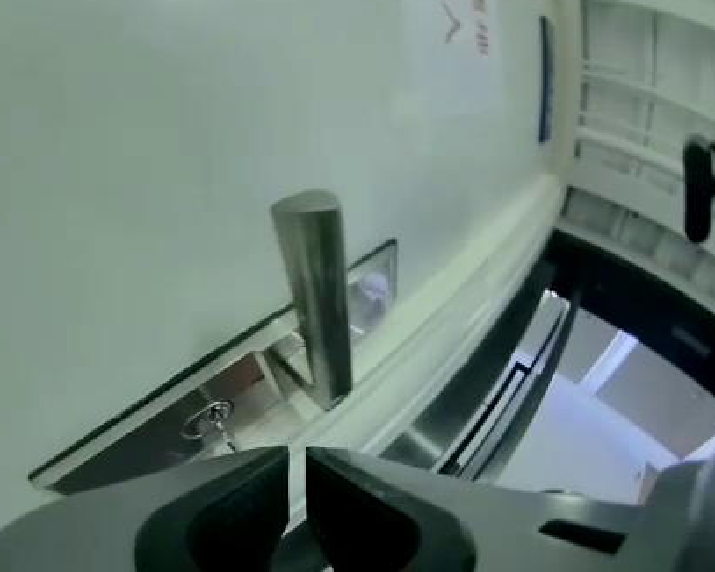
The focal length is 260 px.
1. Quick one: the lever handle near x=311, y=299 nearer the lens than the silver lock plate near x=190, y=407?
yep
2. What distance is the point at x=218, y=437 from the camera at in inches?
5.9 inches
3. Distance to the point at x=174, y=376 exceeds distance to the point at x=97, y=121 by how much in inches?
2.4 inches
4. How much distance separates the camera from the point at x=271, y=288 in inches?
6.3 inches
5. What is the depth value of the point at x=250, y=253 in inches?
5.5 inches
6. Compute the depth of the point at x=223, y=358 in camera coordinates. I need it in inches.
5.6 inches
